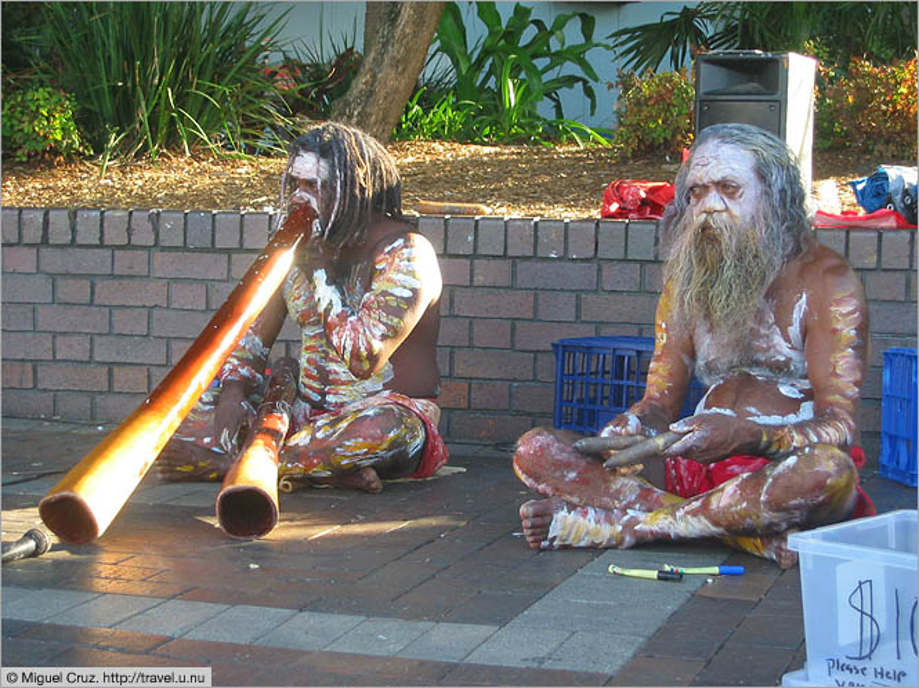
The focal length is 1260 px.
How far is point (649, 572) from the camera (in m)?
3.31
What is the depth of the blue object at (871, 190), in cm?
560.9
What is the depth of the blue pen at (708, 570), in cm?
335.7
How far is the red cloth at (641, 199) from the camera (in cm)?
557.8
